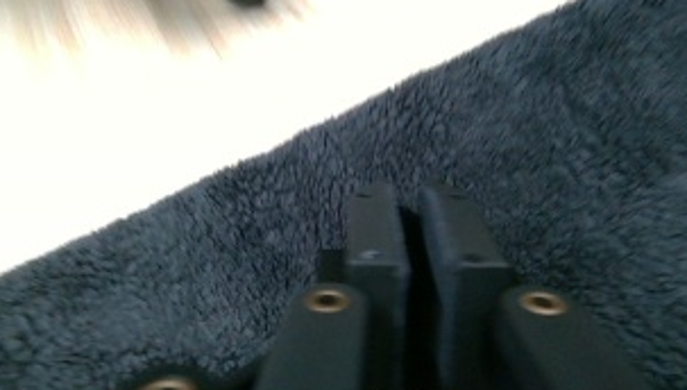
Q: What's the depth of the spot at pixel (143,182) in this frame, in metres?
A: 0.15 metres
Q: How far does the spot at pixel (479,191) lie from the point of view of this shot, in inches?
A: 5 inches
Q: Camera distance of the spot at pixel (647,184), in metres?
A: 0.11 metres
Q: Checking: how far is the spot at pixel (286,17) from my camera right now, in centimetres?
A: 18 centimetres
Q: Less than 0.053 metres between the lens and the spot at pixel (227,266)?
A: No
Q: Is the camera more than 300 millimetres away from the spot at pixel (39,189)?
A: No
